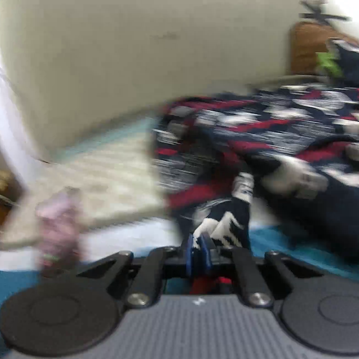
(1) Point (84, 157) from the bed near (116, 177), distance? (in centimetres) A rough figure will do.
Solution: 16cm
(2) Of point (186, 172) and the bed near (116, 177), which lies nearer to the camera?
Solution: The nearer one is point (186, 172).
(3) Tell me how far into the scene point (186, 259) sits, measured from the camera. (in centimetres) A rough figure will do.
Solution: 10cm from the camera.
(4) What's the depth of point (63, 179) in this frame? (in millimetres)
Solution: Estimated at 356mm.
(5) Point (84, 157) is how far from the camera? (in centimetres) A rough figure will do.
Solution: Depth: 41cm.
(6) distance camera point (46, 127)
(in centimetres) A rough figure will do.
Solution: Close to 58cm.
